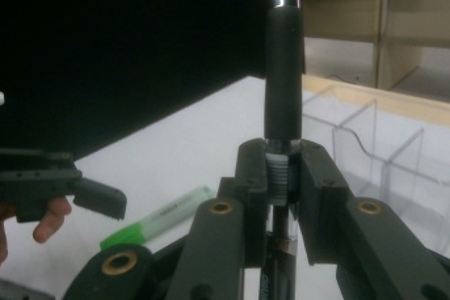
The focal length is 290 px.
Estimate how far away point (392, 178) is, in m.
0.196
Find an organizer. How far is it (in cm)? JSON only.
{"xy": [406, 146], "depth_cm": 20.8}
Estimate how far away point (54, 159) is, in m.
0.221
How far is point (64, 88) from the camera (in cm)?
49.1
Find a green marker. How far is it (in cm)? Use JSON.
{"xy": [173, 212], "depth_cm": 29.6}
